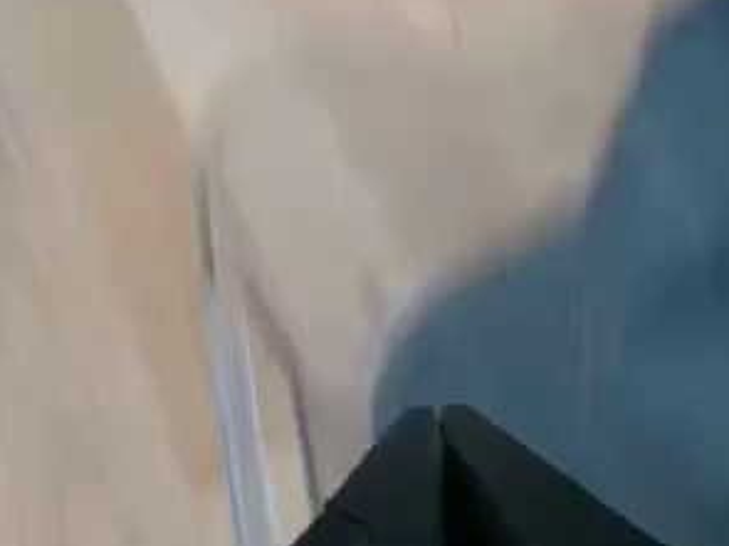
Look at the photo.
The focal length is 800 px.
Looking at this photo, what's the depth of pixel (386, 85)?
That's 298 mm.
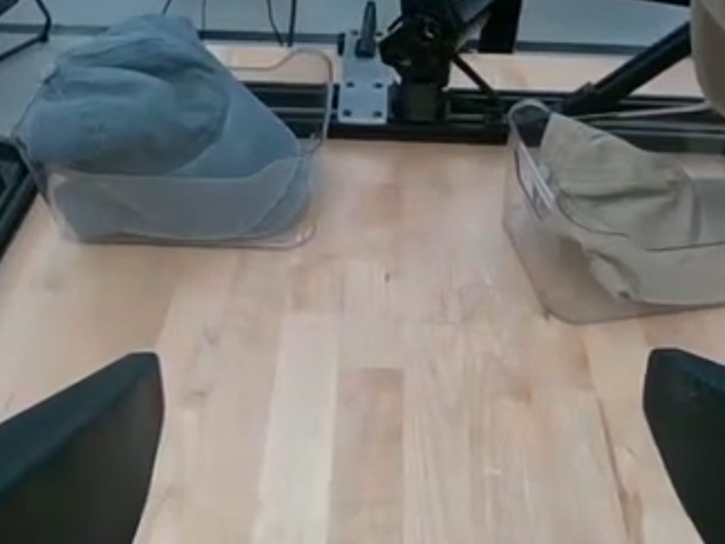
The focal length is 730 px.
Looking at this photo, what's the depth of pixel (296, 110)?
That's 753 mm.
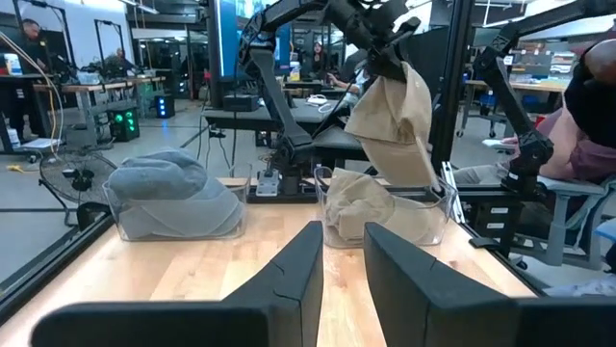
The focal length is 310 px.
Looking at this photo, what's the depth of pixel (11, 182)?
That's 3017 mm.
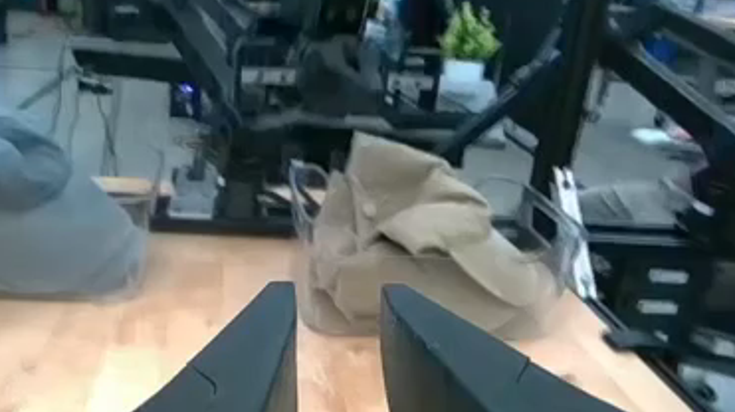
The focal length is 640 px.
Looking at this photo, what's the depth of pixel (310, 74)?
That's 569 mm.
